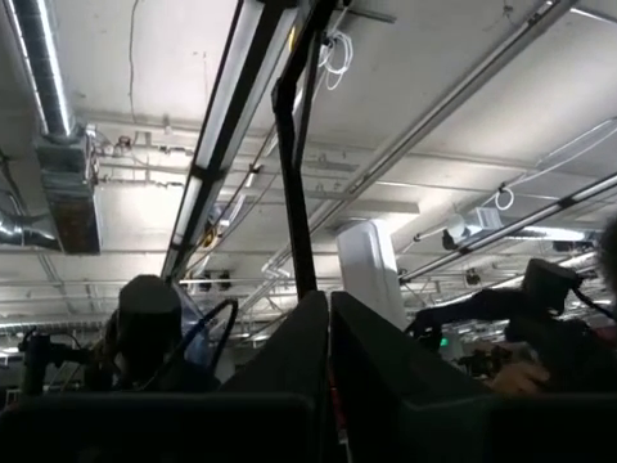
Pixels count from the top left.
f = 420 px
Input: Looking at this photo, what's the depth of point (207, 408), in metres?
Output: Point (207, 408) sits about 0.034 metres away.
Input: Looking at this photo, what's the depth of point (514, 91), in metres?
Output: Point (514, 91) sits about 2.566 metres away.
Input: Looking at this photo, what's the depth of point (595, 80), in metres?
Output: Point (595, 80) sits about 2.515 metres away.
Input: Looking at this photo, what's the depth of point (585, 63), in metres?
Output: Point (585, 63) sits about 2.382 metres away.
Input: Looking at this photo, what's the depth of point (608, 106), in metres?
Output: Point (608, 106) sits about 2.733 metres away.
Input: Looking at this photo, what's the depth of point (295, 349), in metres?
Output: Point (295, 349) sits about 0.071 metres away.
